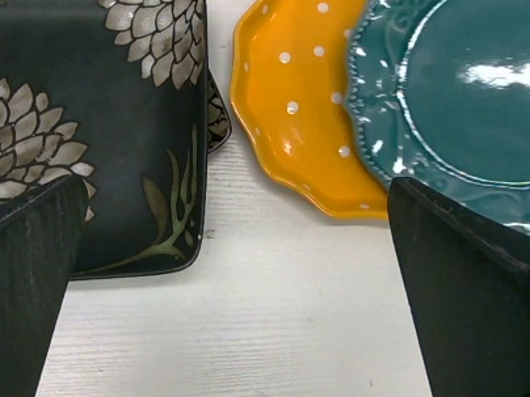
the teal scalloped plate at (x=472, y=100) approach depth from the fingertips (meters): 0.137
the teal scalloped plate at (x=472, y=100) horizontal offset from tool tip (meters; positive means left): -0.142
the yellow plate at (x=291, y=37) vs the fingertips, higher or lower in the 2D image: higher
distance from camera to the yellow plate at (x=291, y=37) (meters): 0.360
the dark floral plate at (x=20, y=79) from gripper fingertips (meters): 0.223
